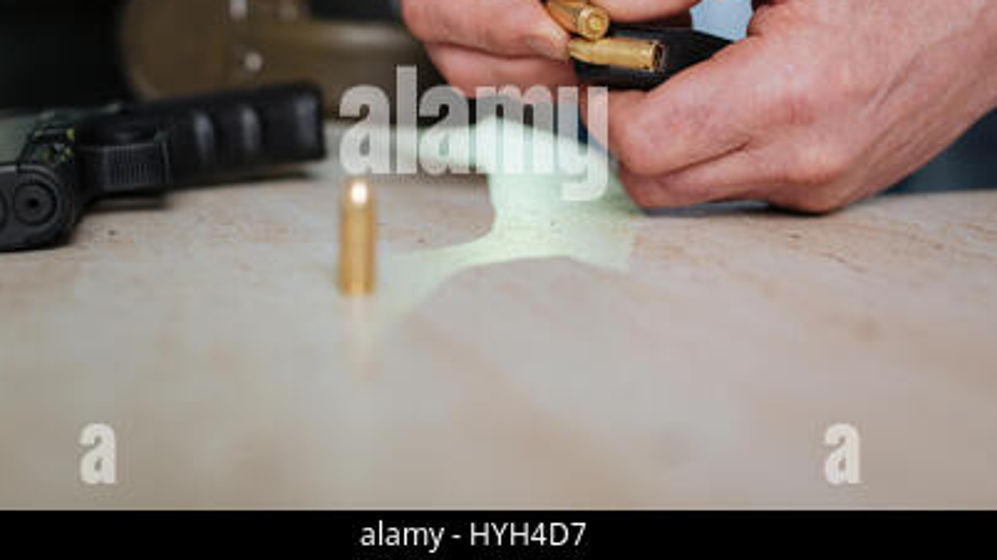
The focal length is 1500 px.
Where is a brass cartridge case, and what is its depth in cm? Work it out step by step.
Location: (358, 239)
Edge pixels: (355, 293), (358, 179)
Apparent size = sqrt((358 - 355)^2 + (293 - 179)^2) = 114 px
Physical size: about 2.9 cm
Depth = focal length * physical size / apparent size = 1500 * 2.9 / 114 = 38.2 cm
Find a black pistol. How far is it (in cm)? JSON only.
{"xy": [117, 159], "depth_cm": 46.2}
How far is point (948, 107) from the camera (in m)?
0.47
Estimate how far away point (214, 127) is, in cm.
50.7
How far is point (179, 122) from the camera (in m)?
0.50
